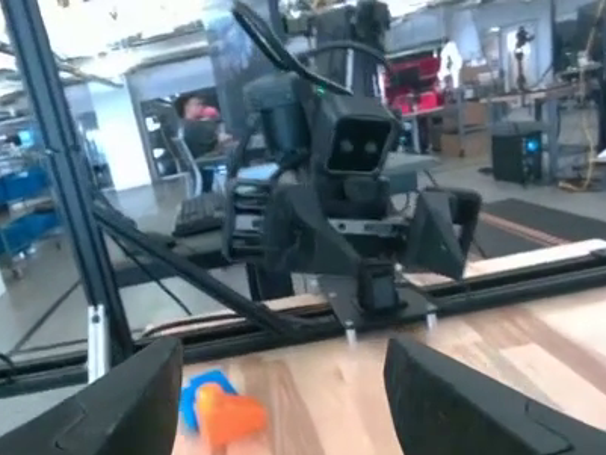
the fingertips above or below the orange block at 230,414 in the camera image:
above
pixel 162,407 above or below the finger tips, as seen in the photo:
below
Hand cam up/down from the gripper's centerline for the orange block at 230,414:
down
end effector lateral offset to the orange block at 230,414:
2 centimetres left
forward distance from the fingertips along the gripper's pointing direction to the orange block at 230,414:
32 centimetres
